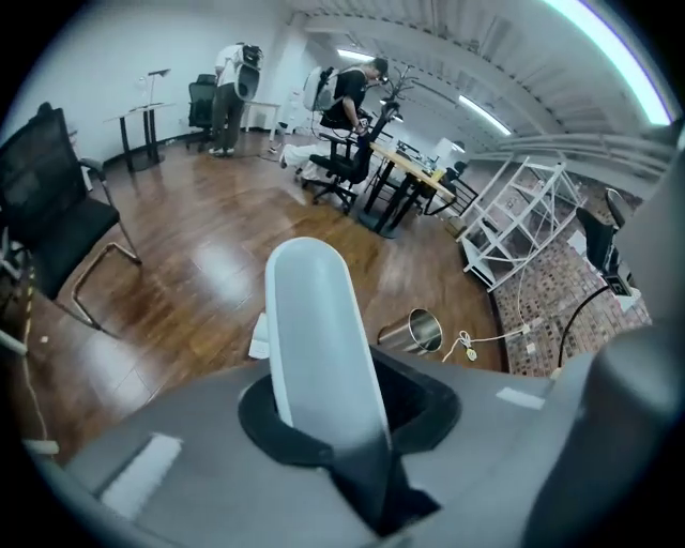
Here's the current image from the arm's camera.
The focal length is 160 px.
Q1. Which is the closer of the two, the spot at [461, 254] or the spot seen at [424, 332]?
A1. the spot seen at [424, 332]

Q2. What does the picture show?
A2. A wide-angle view of an office with a wooden floor, black chairs, desks, a white ladder and two people wearing large backpack-like gear.

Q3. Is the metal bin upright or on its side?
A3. The metal bin is lying on its side.

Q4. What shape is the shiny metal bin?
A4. Round, like a cylinder

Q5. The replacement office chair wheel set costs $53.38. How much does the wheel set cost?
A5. The wheel set costs $53.38.

